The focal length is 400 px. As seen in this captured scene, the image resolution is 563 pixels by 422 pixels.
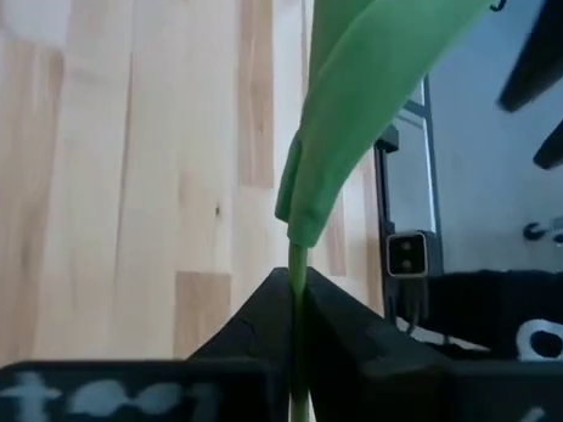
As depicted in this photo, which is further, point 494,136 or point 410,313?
point 494,136

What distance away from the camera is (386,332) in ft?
0.225

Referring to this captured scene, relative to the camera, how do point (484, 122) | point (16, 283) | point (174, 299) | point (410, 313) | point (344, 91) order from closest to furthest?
1. point (344, 91)
2. point (16, 283)
3. point (174, 299)
4. point (410, 313)
5. point (484, 122)

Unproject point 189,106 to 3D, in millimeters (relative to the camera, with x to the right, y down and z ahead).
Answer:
(-75, -84, 315)

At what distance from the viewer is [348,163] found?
85 millimetres

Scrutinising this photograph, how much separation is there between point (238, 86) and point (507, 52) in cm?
330.0

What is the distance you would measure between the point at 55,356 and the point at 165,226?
0.109 meters

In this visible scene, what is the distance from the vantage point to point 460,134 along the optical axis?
2.393 metres

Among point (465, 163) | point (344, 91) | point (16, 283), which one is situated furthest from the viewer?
point (465, 163)

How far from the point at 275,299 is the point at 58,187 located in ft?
0.717

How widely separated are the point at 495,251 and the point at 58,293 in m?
2.581

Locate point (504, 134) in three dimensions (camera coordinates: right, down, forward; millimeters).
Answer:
(1493, -515, 2717)

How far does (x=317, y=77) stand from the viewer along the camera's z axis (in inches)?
3.18

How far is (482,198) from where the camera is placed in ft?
7.872

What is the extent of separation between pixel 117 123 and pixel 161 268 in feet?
0.355

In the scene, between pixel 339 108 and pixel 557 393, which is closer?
pixel 557 393

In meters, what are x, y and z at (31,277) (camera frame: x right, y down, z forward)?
(-0.151, 0.040, 0.227)

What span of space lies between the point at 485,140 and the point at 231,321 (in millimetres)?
2842

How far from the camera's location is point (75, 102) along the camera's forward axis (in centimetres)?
26.1

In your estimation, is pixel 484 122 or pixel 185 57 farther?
pixel 484 122

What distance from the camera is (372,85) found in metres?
0.077

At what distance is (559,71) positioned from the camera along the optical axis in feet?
0.608

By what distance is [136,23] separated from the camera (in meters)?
0.299
